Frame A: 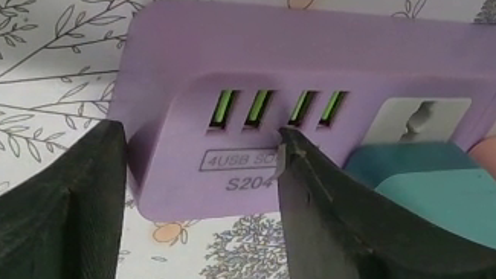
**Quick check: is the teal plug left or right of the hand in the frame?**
right

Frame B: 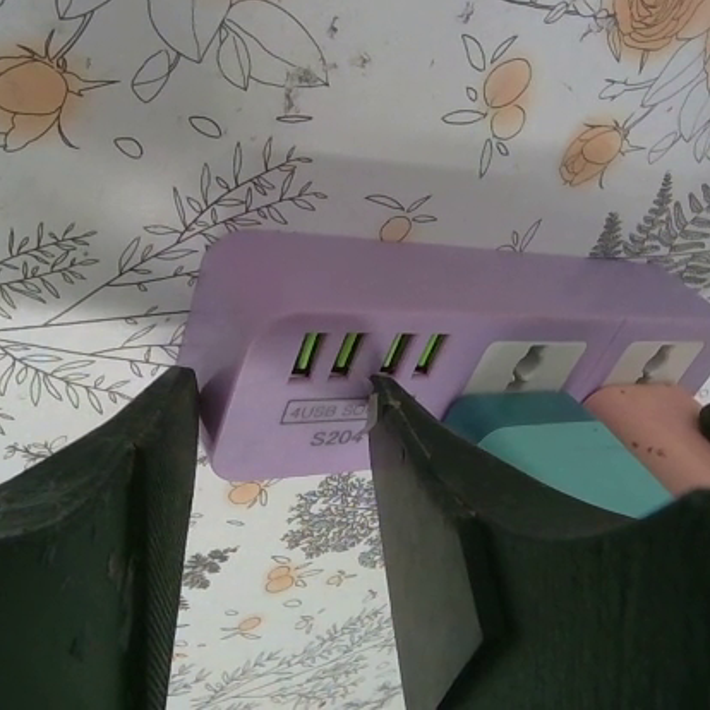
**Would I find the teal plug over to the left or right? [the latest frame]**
right

